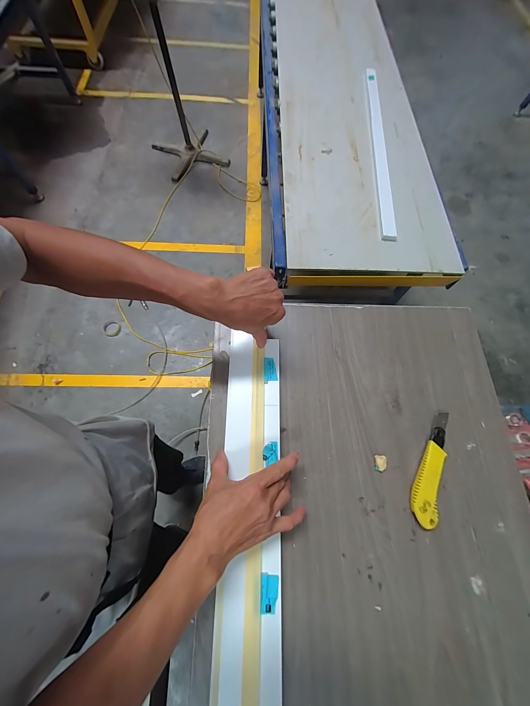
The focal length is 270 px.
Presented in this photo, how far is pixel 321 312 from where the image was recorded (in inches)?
20.01

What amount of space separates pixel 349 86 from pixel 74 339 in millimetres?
1878

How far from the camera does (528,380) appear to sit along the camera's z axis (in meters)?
1.413

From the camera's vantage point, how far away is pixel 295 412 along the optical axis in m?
0.441

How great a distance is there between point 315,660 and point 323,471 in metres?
0.219

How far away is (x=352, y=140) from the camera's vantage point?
115.1 centimetres

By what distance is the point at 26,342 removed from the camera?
1.393m

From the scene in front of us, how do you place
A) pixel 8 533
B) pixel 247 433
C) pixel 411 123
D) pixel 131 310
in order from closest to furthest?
pixel 8 533
pixel 247 433
pixel 411 123
pixel 131 310

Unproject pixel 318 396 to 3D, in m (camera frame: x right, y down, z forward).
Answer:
(0.090, 0.073, 0.451)

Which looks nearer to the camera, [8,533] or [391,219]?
[8,533]

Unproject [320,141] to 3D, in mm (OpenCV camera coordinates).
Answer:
(234, -892, 1122)

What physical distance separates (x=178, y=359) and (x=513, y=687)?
54.22 inches

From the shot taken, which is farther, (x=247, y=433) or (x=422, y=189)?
(x=422, y=189)

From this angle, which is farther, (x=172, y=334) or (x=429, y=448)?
(x=172, y=334)

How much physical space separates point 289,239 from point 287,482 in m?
0.823

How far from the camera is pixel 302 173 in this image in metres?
1.095

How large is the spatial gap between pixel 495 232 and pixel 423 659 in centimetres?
234.3

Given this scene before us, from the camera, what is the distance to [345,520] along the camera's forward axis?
1.282ft

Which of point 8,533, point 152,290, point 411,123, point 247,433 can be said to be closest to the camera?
point 8,533

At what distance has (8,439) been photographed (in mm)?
220

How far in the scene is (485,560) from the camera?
38.1cm

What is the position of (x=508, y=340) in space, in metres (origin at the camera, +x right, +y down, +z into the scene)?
(1.404, -0.071, 1.534)

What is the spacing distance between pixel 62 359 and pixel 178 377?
23.51 inches
